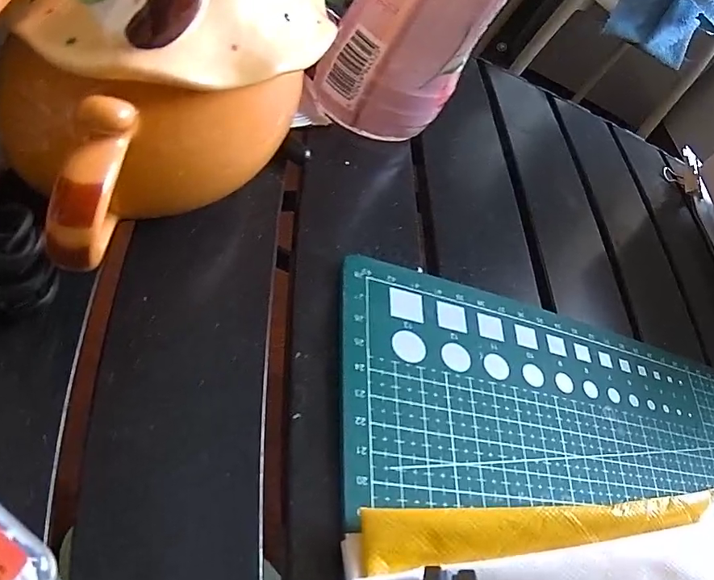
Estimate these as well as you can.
which one closer to camera, the black slatted table at column 188, row 423 or the green cutting mat at column 605, row 413? the black slatted table
Tell me how far into the scene the orange teapot at column 146, row 124 sits, measured from the camera. 154 mm
Camera-to-shopping bag at column 614, row 577 range? 164 mm
how far away is pixel column 626, row 545 from the camera in this shot 174 mm
how far is pixel column 637, row 78 from the shopping bag at column 614, row 577 in real life 1632 mm
In this picture, how far from the camera is pixel column 418, row 190? 285 mm
Camera distance of pixel column 73, row 408? 158 mm
How far does the camera sit from pixel column 637, row 78? 1474 mm
